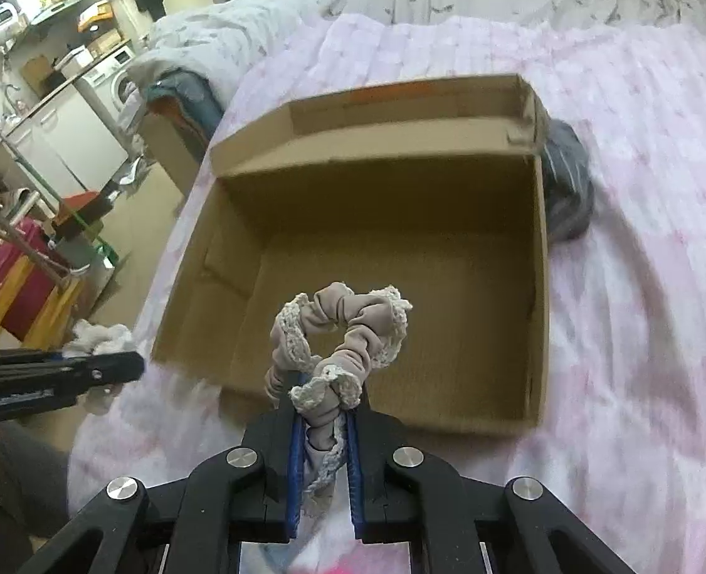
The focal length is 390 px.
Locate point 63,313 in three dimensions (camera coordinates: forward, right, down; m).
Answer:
(1.247, -1.175, 0.109)

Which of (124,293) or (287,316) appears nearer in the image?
(287,316)

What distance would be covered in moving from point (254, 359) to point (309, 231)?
0.471 ft

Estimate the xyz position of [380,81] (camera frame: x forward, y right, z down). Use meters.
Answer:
(0.670, 0.058, -0.394)

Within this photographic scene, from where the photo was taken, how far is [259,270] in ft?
1.33

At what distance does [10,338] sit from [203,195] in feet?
4.56

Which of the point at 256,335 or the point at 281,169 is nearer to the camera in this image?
the point at 281,169

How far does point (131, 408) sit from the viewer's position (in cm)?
36.0

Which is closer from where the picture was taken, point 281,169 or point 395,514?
point 395,514

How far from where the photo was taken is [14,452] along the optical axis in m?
0.26

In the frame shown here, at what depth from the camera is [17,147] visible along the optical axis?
5.170 feet

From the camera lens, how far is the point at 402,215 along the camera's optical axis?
13.40 inches

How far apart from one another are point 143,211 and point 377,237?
6.091 feet

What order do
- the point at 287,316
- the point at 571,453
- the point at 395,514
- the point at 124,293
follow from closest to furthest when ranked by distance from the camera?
the point at 395,514
the point at 287,316
the point at 571,453
the point at 124,293

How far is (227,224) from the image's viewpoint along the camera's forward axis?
35.5 centimetres

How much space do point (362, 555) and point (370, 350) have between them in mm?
204

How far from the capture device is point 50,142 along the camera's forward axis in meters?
1.81

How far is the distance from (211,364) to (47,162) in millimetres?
2487

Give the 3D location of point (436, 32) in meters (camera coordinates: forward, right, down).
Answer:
(0.711, 0.197, -0.564)

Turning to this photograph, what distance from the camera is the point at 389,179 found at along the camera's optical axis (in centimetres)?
29.7

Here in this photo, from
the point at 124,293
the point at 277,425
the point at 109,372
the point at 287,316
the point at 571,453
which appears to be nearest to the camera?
the point at 277,425

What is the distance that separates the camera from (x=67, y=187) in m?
1.98

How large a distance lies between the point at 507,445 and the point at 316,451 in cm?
20.3
